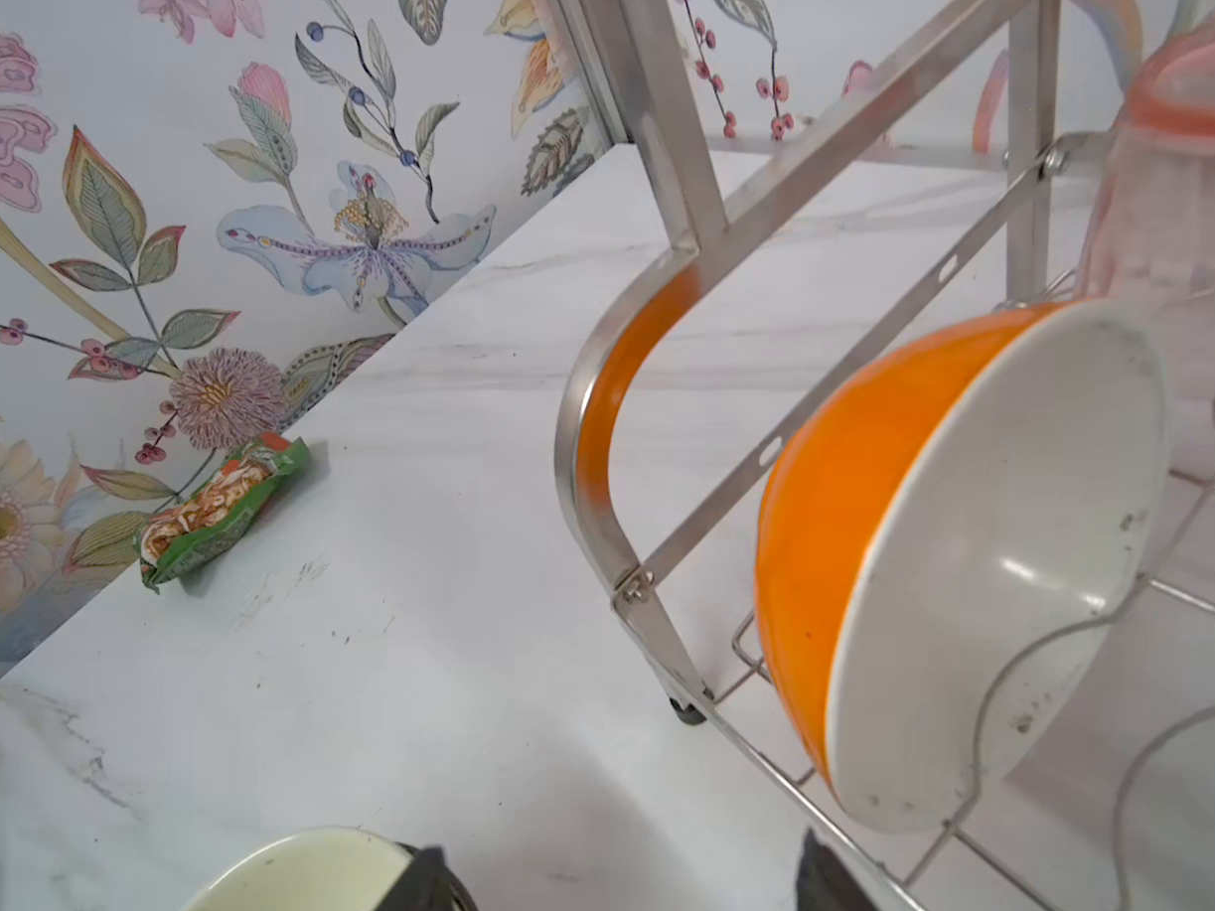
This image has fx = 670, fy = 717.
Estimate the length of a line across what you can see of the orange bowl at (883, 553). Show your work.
Real span ≈ 10.5 cm
Opposite edges: (793, 721), (1144, 336)
Span in pixels = √((1144 - 793)² + (721 - 336)²) = 521 px
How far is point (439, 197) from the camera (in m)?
0.624
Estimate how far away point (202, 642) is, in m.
0.423
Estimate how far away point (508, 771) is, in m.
0.283
